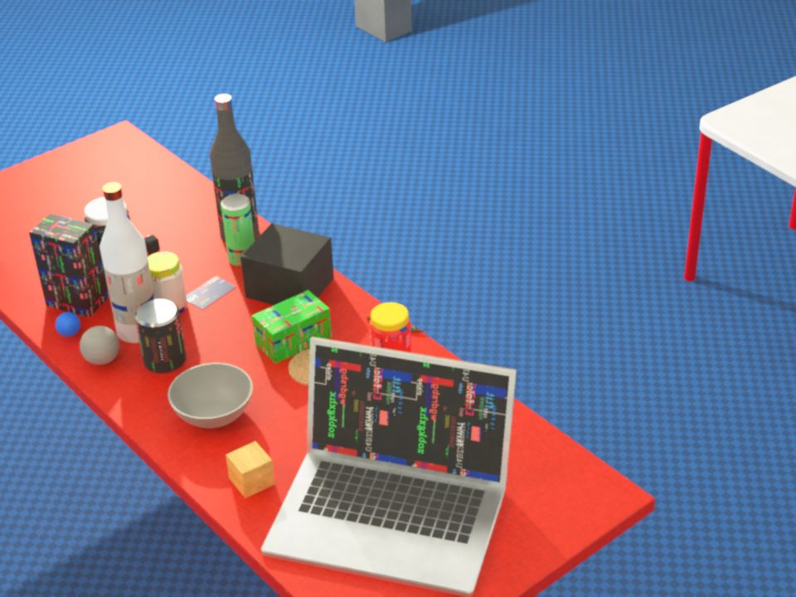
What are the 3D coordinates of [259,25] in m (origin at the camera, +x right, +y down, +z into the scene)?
(-0.469, -0.929, 4.751)

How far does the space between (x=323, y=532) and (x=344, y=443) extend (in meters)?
0.167

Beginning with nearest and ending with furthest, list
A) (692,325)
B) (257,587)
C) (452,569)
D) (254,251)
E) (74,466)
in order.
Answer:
(452,569), (254,251), (257,587), (74,466), (692,325)

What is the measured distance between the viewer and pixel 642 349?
333.4cm

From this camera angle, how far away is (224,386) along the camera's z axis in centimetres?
233.4

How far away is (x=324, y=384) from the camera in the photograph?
215.9 centimetres

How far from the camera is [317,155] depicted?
13.370ft

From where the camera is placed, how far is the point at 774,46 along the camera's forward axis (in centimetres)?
451.3

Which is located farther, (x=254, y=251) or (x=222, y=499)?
(x=254, y=251)

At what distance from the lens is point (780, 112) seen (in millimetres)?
3290

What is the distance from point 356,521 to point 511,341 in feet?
4.418

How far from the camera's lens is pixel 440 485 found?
7.028 feet

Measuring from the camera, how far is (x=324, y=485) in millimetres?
2150

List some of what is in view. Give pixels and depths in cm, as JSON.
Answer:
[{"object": "can", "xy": [237, 226], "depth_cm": 257.1}, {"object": "box", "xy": [69, 264], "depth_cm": 245.8}]

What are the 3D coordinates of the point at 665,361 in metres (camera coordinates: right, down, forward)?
(0.631, 0.148, 3.298)

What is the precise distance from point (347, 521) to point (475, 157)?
2.103 meters

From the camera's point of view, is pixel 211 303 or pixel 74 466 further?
pixel 74 466

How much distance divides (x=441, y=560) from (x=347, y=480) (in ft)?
0.714
